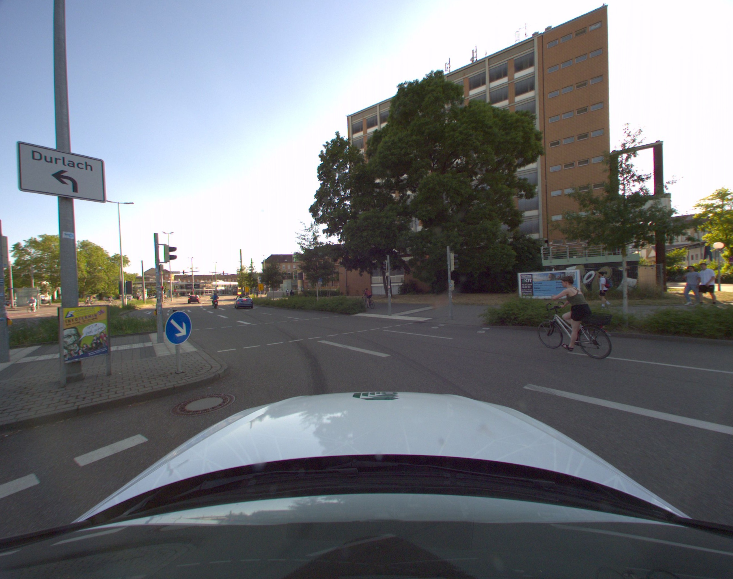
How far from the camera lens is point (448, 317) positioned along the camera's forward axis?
13896mm

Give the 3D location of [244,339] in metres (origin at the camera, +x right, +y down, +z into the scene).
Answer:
(-4.27, 1.73, 9.22)

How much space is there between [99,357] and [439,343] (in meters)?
7.34

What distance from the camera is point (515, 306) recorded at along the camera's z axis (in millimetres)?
10661

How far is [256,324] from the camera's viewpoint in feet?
45.8

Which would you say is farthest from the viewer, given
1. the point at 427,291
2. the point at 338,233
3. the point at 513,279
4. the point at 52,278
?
the point at 52,278

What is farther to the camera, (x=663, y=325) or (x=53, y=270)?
(x=53, y=270)

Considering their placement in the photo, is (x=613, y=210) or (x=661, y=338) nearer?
(x=661, y=338)

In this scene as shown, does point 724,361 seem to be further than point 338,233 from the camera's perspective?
No

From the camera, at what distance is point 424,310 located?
55.4 feet

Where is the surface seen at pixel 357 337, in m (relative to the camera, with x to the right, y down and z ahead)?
(-0.46, 1.64, 9.25)

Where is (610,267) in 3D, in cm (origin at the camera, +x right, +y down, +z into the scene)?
(1423, -122, 1635)

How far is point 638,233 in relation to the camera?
807cm

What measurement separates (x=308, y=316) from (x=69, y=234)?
531 inches

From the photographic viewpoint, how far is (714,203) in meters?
32.1

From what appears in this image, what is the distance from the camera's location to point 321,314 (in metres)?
18.9

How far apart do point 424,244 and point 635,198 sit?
1393 centimetres

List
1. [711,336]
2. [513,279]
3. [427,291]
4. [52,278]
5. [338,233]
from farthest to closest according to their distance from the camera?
[52,278] → [427,291] → [338,233] → [513,279] → [711,336]

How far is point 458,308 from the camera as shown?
54.8 feet

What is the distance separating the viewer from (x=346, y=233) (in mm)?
22472

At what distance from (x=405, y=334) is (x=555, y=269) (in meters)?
14.1

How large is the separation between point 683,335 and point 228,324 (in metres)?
17.3

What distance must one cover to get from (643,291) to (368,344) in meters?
16.9
